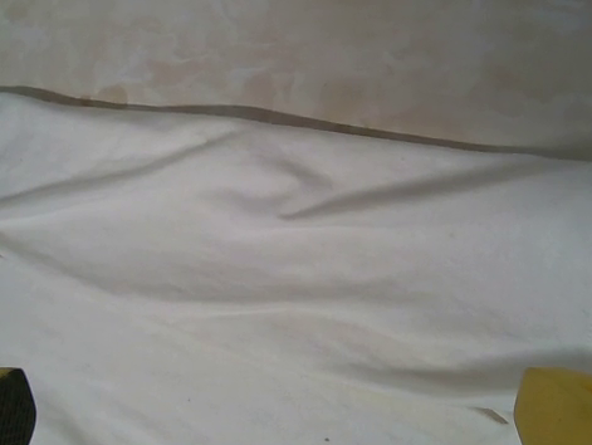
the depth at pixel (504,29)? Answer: 20 centimetres.
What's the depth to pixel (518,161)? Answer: 20 centimetres.
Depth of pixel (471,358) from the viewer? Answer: 21 centimetres.
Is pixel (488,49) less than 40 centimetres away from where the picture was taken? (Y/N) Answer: Y.
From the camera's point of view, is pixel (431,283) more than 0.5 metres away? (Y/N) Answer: N.
